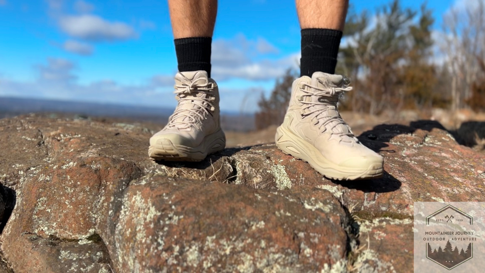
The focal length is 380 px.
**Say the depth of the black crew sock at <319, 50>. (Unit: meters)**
0.895

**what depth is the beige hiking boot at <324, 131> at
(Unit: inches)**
33.8

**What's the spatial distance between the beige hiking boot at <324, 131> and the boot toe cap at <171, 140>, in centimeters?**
34.6

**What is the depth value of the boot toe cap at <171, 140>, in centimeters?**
78.5

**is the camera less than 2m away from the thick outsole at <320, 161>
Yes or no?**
Yes.

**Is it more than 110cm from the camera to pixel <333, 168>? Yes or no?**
No.

